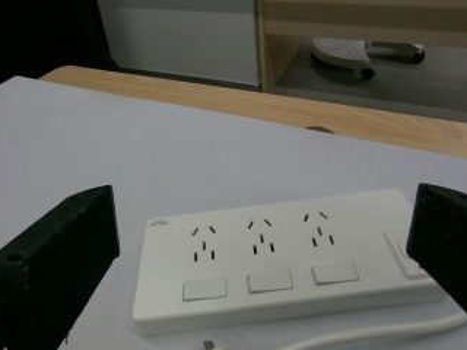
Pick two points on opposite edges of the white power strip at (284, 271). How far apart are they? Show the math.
Actual span ≈ 8.6 cm
Endpoints: (276, 203), (290, 317)
Apparent span = √((290 - 276)² + (317 - 203)²) = 115 px
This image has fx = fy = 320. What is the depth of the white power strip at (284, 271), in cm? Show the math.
Distance = focal length × actual span / apparent span = 320 × 8.6 / 115 = 23.9 cm
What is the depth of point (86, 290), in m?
0.077
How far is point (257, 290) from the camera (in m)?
0.208
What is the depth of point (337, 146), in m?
0.344
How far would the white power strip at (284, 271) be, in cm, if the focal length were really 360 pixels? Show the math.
Distance = focal length × actual span / apparent span = 360 × 8.6 / 115 = 26.9 cm
